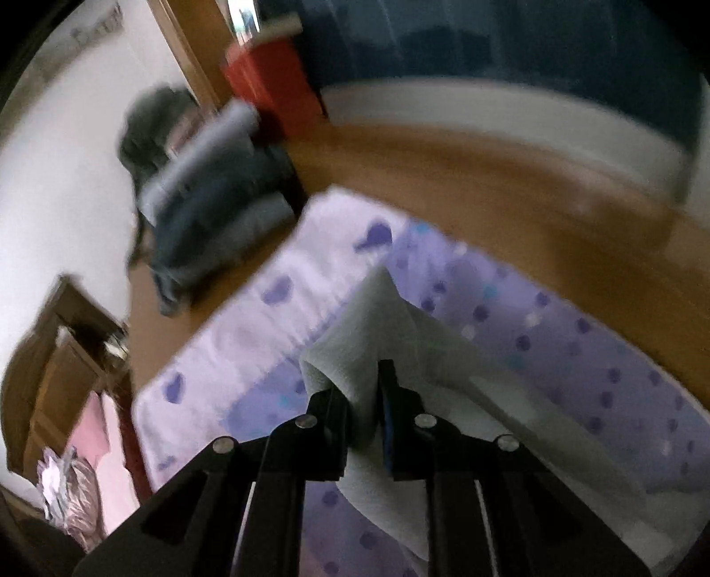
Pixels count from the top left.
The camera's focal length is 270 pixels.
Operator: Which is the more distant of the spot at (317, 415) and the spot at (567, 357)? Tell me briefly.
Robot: Farther: the spot at (567, 357)
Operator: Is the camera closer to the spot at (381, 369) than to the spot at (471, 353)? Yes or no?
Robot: Yes
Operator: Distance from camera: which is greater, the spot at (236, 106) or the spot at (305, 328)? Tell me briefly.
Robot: The spot at (236, 106), by depth.
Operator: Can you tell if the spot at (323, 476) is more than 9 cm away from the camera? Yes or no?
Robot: No
